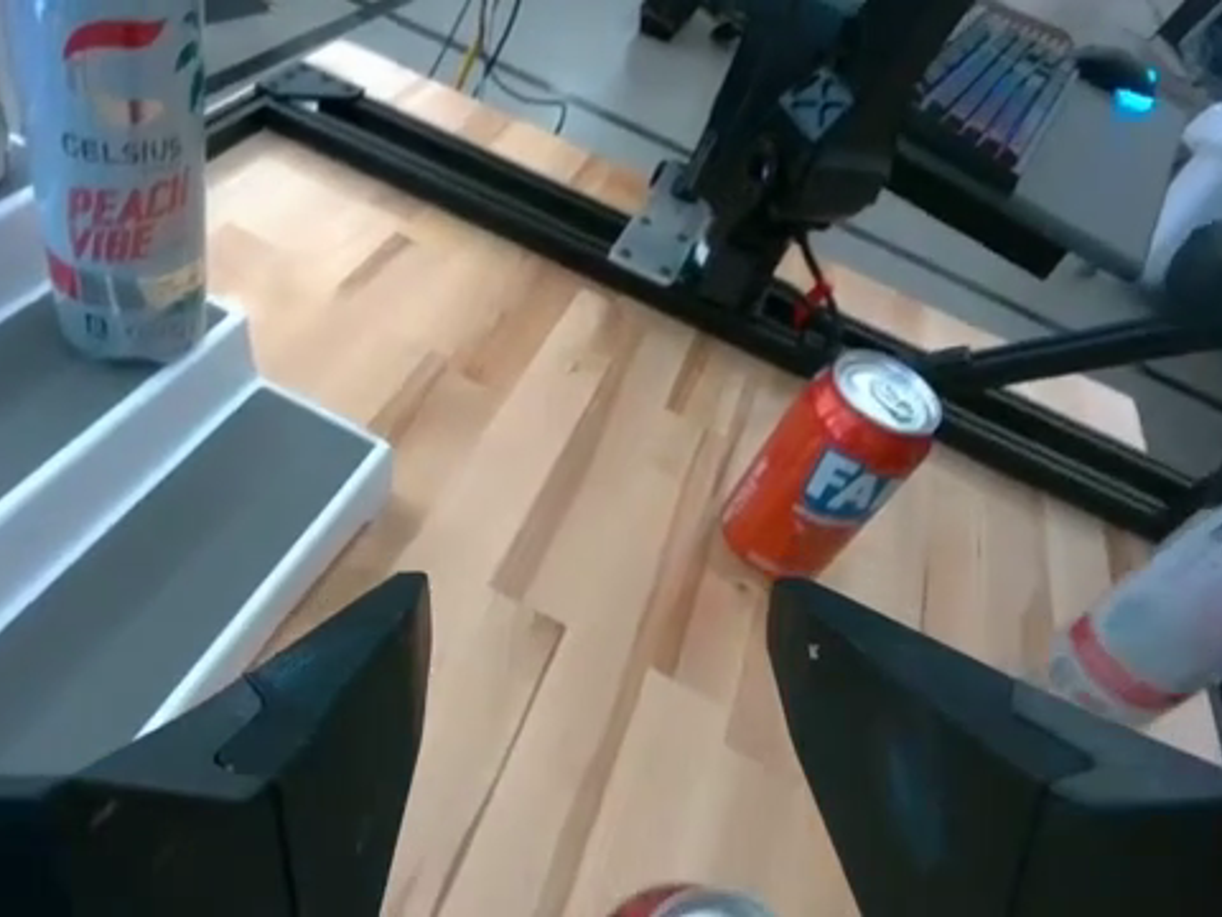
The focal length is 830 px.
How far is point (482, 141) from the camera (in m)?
0.674
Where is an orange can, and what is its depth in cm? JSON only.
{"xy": [851, 441], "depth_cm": 37.5}
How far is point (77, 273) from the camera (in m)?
0.299
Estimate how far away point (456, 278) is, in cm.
55.8
